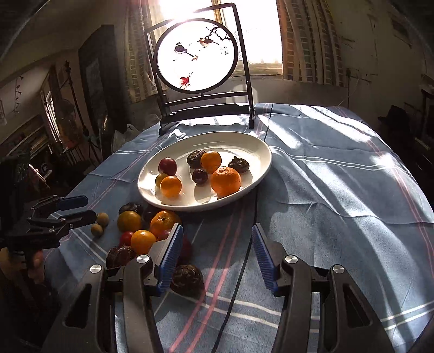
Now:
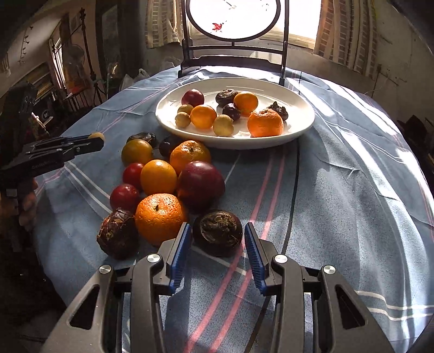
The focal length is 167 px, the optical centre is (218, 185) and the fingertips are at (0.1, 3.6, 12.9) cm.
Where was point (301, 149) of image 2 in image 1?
[260, 196]
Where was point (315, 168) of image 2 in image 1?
[272, 213]
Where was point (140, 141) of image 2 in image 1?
[129, 212]
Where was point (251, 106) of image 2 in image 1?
[215, 164]
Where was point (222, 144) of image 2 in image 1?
[189, 209]
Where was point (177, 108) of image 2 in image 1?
[155, 177]
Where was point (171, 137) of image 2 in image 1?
[151, 207]
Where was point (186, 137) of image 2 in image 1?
[160, 208]
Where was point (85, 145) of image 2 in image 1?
[78, 220]
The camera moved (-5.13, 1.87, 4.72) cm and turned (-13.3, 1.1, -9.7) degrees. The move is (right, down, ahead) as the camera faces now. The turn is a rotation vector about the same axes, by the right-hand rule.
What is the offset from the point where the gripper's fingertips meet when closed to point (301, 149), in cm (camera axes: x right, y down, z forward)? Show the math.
Match in image 1: (260, 196)
Lens distortion: too large to triangulate
Estimated depth ≈ 19.9 cm
Right of the camera ≈ 11.1 cm
Down from the camera ≈ -4.8 cm
From the fingertips = (right, down, depth) - fingertips = (11.1, -4.8, 19.9) - (0.1, 3.6, 12.9) = (11.0, -8.4, 7.0) cm
Between the fingers? no
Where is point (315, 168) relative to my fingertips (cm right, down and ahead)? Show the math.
Match in image 1: (272, 213)
Lens distortion: too large to triangulate
Estimated depth ≈ 17.6 cm
Right of the camera ≈ 11.6 cm
Down from the camera ≈ -1.9 cm
From the fingertips = (right, down, depth) - fingertips = (11.6, -1.9, 17.6) - (0.1, 3.6, 12.9) = (11.5, -5.5, 4.7) cm
Between the fingers? no
